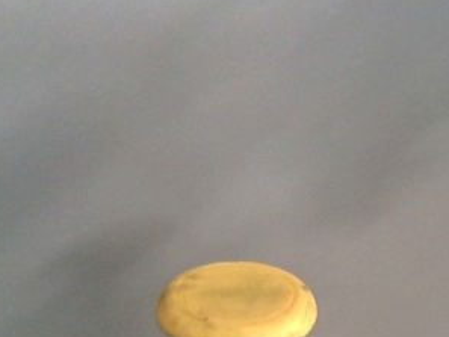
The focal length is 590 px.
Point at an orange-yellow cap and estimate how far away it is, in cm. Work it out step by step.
Pixel: (235, 310)
Edge pixels: (156, 312), (316, 312)
Span in pixels = 316 - 156 = 160 px
Actual span ≈ 3.9 cm
Depth = focal length · actual span / span in pixels = 590 · 3.9 / 160 = 14.4 cm
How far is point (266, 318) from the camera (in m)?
0.134
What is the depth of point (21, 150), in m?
0.242
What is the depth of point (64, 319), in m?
0.274
